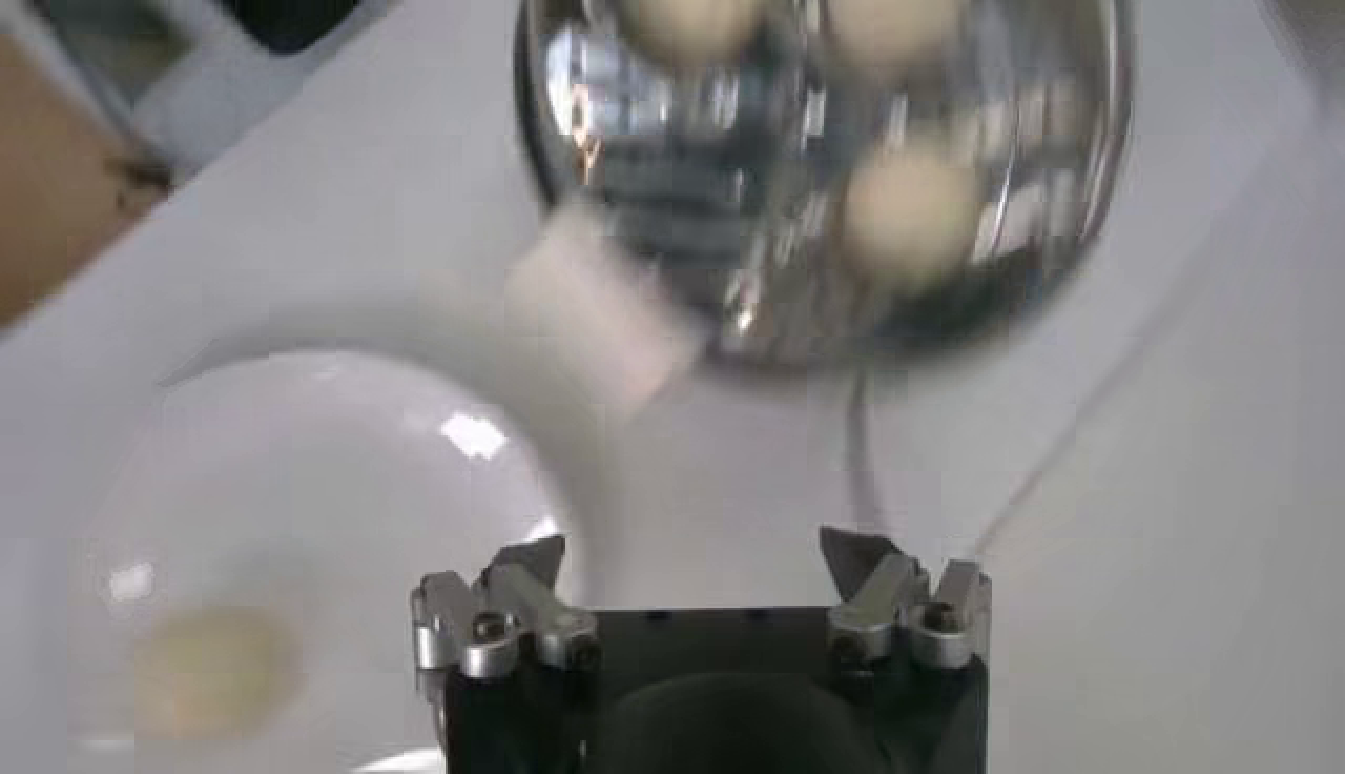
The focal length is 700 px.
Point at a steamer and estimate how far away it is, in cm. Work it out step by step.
Location: (1051, 230)
Endpoints: (536, 187), (1112, 187)
Span in pixels = 1112 - 536 = 576 px
Real span ≈ 27.7 cm
Distance from the camera = focal length · real span / span in pixels = 700 · 27.7 / 576 = 33.7 cm
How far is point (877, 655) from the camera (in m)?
0.15
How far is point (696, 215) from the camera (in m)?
0.36
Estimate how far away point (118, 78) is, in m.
0.87
